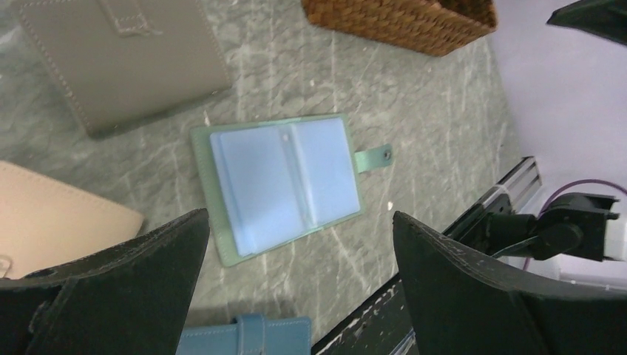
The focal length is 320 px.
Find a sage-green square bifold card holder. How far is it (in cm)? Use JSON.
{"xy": [279, 166], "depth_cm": 27.0}
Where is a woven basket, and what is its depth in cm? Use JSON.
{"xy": [429, 26], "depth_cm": 35.7}
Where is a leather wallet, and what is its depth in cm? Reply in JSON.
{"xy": [134, 59], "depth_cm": 19.5}
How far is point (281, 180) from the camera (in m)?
0.269
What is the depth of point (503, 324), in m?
0.063
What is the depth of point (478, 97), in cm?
53.9
